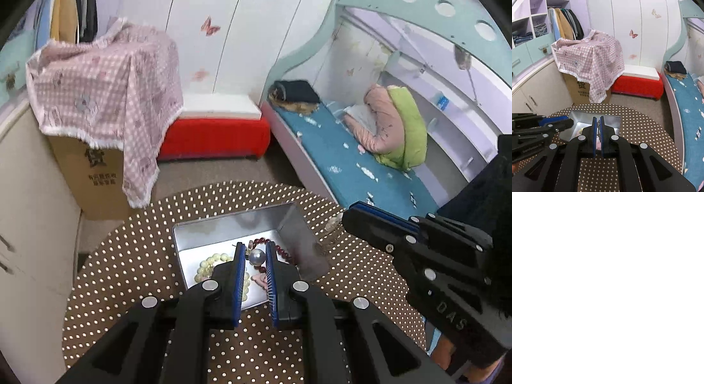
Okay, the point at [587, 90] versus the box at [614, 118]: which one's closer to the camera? the box at [614, 118]
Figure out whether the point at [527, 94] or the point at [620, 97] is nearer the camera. the point at [527, 94]
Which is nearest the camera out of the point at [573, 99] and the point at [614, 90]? the point at [573, 99]
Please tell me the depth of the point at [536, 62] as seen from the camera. 65.1 centimetres
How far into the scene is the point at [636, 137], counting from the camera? 24.5 centimetres
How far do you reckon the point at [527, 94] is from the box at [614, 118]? 73.8 centimetres
